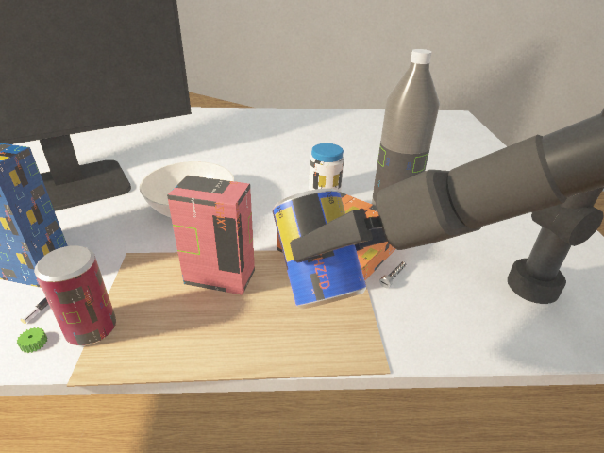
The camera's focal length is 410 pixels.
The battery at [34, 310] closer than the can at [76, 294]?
No
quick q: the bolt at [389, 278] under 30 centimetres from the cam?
No
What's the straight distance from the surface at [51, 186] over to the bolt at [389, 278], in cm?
72.0 centimetres
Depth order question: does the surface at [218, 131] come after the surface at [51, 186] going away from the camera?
Yes
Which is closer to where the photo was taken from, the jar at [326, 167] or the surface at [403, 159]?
The surface at [403, 159]
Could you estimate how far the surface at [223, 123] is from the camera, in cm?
120.9 centimetres
